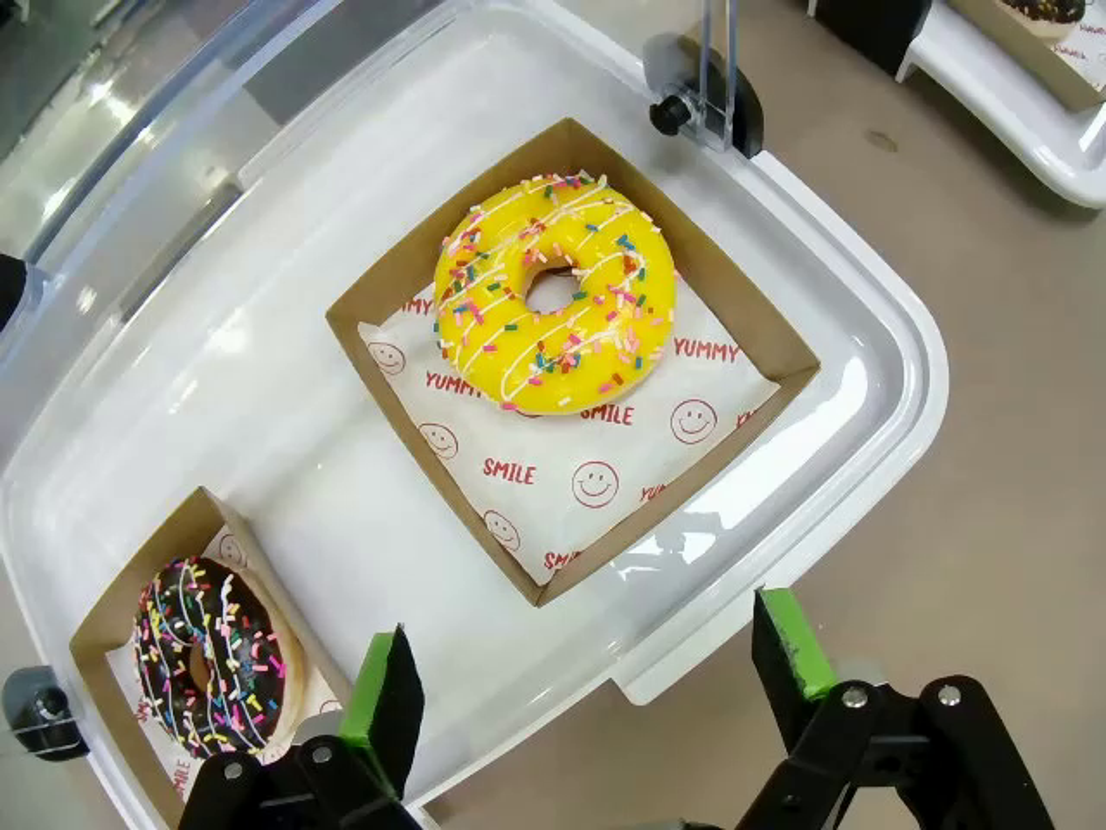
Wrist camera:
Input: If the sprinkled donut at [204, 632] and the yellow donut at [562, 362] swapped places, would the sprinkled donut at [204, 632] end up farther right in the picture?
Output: yes
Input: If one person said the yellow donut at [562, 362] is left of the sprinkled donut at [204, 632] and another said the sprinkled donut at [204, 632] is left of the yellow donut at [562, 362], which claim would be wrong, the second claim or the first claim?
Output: the first claim
